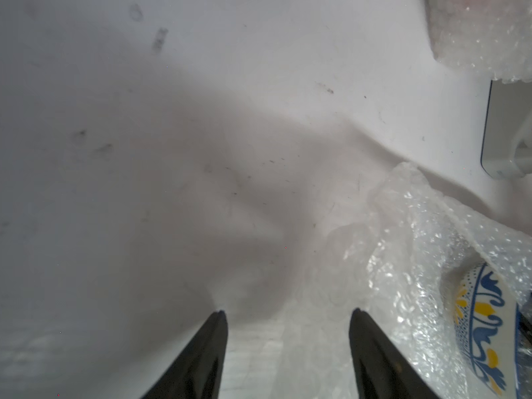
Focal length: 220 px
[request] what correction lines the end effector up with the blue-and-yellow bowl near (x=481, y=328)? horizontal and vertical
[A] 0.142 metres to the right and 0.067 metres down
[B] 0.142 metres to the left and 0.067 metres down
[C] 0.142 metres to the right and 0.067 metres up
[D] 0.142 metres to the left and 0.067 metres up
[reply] [A]
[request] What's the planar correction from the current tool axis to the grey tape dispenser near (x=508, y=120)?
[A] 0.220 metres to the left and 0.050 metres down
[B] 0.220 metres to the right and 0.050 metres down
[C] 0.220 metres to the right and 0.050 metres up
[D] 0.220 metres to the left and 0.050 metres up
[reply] [C]
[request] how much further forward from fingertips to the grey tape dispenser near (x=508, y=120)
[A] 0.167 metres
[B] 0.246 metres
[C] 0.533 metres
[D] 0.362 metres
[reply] [A]
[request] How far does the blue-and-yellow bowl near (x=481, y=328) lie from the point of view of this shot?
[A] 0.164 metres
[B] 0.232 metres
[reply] [A]
